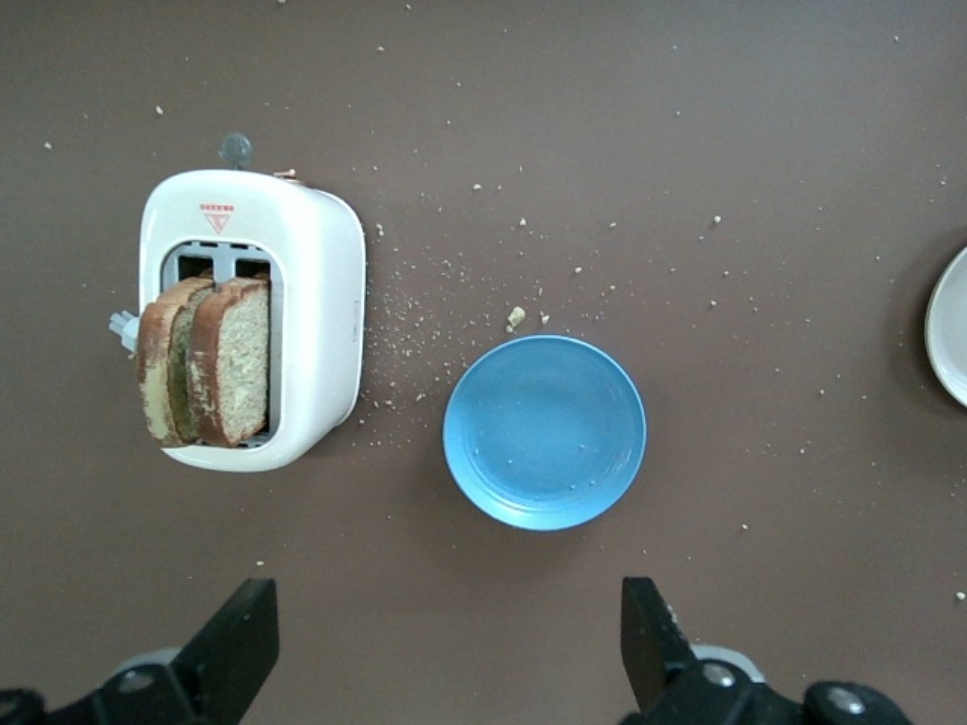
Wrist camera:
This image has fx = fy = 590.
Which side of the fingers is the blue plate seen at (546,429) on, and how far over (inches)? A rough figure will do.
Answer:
3 inches right
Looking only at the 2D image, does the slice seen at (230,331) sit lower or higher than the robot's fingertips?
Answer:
higher
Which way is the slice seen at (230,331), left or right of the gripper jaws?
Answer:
left
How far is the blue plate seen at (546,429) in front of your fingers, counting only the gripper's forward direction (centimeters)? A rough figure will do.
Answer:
42 centimeters
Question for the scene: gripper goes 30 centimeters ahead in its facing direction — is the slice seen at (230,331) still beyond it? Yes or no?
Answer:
no
